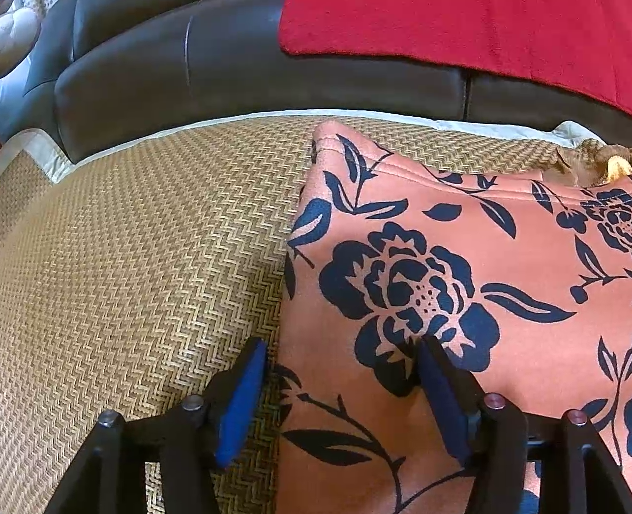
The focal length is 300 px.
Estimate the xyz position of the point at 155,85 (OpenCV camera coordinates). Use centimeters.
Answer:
(-20.9, -21.7, 30.7)

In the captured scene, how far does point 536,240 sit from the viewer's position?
5.21 inches

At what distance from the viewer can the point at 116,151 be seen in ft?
1.100

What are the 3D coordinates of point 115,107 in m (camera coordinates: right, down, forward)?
(-0.288, -0.210, 0.327)

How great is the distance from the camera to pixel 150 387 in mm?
129

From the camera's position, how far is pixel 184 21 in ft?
0.864

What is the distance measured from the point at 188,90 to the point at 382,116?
231mm

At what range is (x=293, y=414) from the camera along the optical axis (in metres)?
0.091

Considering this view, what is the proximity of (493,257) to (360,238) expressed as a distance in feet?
0.212

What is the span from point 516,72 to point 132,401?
434 mm

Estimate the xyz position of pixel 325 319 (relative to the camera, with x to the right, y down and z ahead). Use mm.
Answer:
(3, 23, 110)

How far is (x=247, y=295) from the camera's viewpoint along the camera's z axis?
6.10 inches

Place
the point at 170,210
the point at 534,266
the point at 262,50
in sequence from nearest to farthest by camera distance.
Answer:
the point at 534,266
the point at 170,210
the point at 262,50

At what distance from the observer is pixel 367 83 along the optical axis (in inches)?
11.27

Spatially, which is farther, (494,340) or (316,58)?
(316,58)

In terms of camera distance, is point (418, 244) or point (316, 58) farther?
point (316, 58)

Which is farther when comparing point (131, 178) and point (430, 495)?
point (131, 178)

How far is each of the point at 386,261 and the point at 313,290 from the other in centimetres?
3.3

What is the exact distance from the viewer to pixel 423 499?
0.232 ft

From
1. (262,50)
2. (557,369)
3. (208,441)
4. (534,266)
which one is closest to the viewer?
(208,441)

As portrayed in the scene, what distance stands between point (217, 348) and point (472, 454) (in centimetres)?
12.0

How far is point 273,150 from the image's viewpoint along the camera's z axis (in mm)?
228

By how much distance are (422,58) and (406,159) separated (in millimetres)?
185
